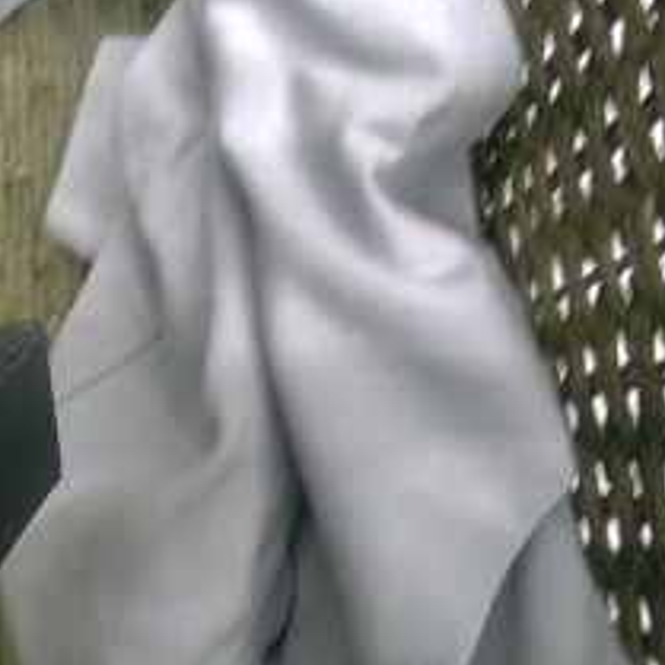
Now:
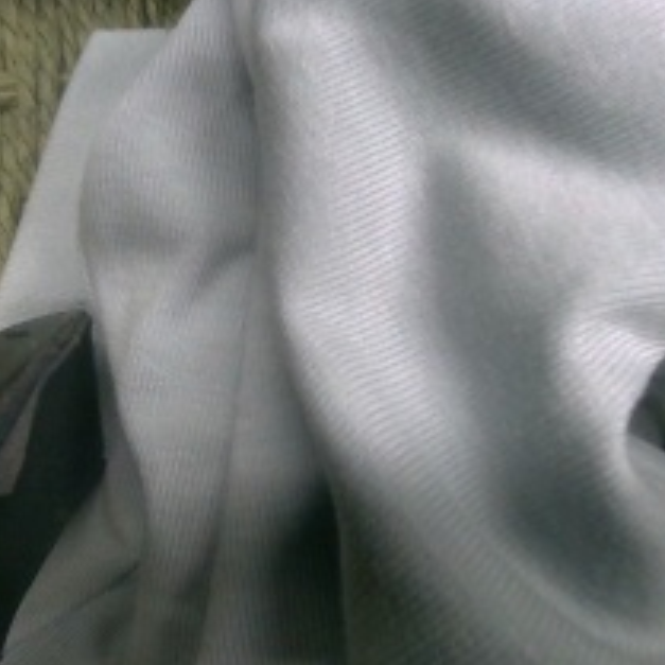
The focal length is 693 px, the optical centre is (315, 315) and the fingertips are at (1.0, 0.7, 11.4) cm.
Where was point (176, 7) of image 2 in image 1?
[152, 23]
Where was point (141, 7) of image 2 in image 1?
[129, 25]
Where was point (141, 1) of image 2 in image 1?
[129, 22]
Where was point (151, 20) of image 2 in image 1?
[136, 32]
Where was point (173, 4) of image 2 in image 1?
[149, 22]
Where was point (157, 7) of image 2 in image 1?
[139, 25]
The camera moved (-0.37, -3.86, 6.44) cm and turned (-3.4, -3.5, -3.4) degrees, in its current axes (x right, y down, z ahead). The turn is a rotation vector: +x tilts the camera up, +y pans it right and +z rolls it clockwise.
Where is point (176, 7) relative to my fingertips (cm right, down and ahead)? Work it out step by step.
Match in image 1: (152, 23)
Lens distortion: small
Corrected for the turn = (152, 23) rotated by (3.4, 3.5, 3.4) degrees = (211, -31)
Parallax in y = -31 − 7 = -38 px
Pixels from centre = -31 − 315 = -346 px
Depth = (focal length × move down − pixels from centre × move ahead) ÷ parallax = (693 × (-3.86) − (-346) × 6.44) ÷ (-38) = (-2674.98 − (-2228.24)) ÷ (-38) = -446.74 ÷ (-38) = 11.8 cm
Right of the camera = (x − centre x) × depth ÷ focal length = (176 − 315) × 11.8 ÷ 693 = -2.4 cm
Down from the camera = (y − centre y) × depth ÷ focal length = (7 − 315) × 11.8 ÷ 693 = -5.2 cm
Offset = (right, down, depth) − fingertips = (-2.4, -5.2, 11.8) − (1.0, 0.7, 11.4) = (-3.4, -5.9, 0.4) cm
Would closing now pinch that exact spot? no
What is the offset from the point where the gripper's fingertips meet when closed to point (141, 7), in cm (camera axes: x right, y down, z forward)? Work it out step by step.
Match in image 1: (129, 25)
Lens distortion: small
Corrected for the turn = (129, 25) rotated by (3.4, 3.5, 3.4) degrees = (188, -30)
Parallax in x = 188 − 141 = 47 px
Pixels from centre = 188 − 315 = -127 px
Depth = (focal length × move right − pixels from centre × move ahead) ÷ parallax = (693 × (-0.37) − (-127) × 6.44) ÷ 47 = (-256.41 − (-817.88)) ÷ 47 = 561.47 ÷ 47 = 11.9 cm
Right of the camera = (x − centre x) × depth ÷ focal length = (141 − 315) × 11.9 ÷ 693 = -3.0 cm
Down from the camera = (y − centre y) × depth ÷ focal length = (7 − 315) × 11.9 ÷ 693 = -5.3 cm
Offset = (right, down, depth) − fingertips = (-3.0, -5.3, 11.9) − (1.0, 0.7, 11.4) = (-4.0, -6.0, 0.5) cm
Would closing now pinch that exact spot? no
